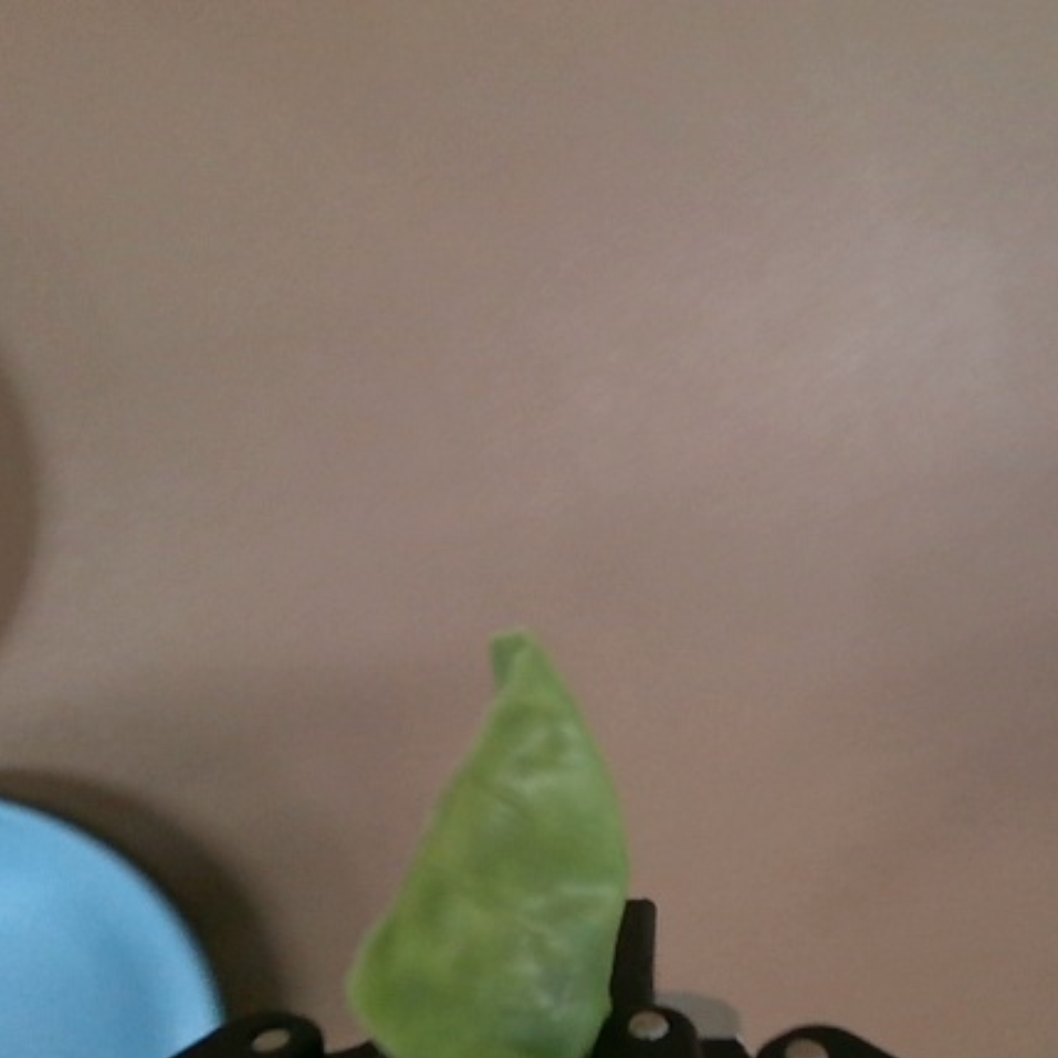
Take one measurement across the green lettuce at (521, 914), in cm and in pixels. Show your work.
True size ≈ 2.6 cm
Opposite edges: (395, 896), (615, 929)
Size in the image = √((615 − 395)² + (929 − 896)²) = 222 px
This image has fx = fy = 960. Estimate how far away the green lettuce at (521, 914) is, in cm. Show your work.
Distance from the camera = focal length × true size ÷ size in the image = 960 × 2.6 ÷ 222 = 11.2 cm
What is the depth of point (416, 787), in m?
0.357
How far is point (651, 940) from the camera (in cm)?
14.8
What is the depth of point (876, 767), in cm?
37.9
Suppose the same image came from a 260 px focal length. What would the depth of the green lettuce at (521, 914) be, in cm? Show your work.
Distance from the camera = focal length × true size ÷ size in the image = 260 × 2.6 ÷ 222 = 3.0 cm
